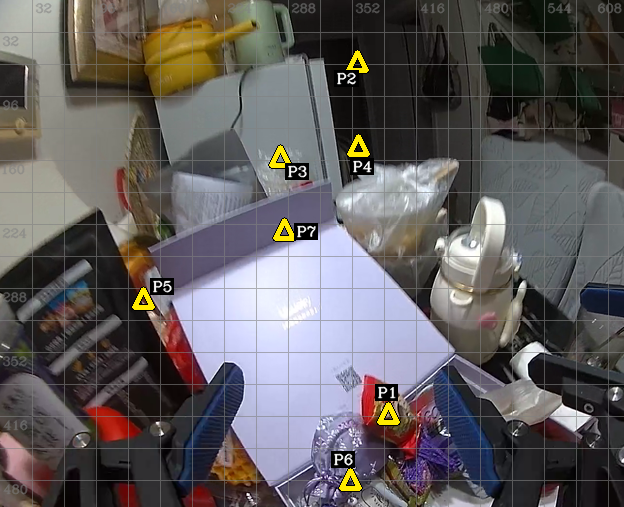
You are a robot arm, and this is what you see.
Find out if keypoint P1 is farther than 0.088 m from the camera yep
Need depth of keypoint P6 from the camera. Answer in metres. about 0.166 m
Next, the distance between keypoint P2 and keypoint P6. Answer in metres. about 3.896 m
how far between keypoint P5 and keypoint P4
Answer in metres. about 3.580 m
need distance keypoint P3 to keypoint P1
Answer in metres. about 0.533 m
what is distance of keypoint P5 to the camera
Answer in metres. about 0.397 m
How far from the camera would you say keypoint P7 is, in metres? about 0.346 m
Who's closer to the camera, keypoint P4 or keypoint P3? keypoint P3
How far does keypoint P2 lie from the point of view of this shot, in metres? about 3.088 m
